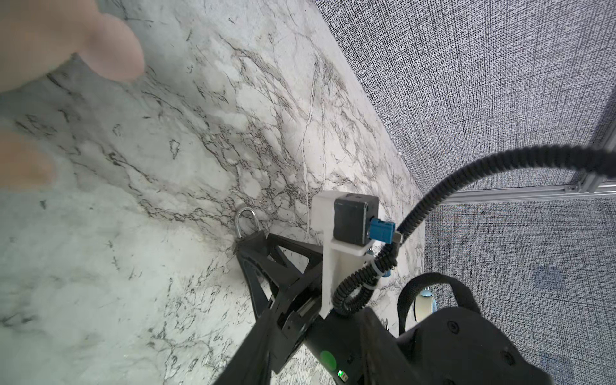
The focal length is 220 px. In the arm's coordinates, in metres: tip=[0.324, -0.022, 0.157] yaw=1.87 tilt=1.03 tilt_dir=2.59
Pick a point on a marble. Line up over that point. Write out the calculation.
Marble: at (244, 121)
Going straight down, the gripper lands at: (178, 276)
Offset right in the image ≈ 0.057 m
Offset up in the image ≈ 0.154 m
Image right, in the arm's axes = (cos(yaw), sin(yaw)) = (cos(1.87), sin(1.87)) = (-0.295, 0.956)
Image up, in the arm's axes = (-sin(yaw), cos(yaw)) = (-0.956, -0.295)
Move = offset right · image right + offset up · image up = 0.057 · (-0.295, 0.956) + 0.154 · (-0.956, -0.295) = (-0.164, 0.009) m
Goal = tip + move = (0.324, -0.022) + (-0.164, 0.009) = (0.160, -0.013) m
Length of the move = √((-0.164)² + 0.009²) = 0.164 m
Lined up already (within 0.02 m)? 0.164 ≥ 0.02, so no
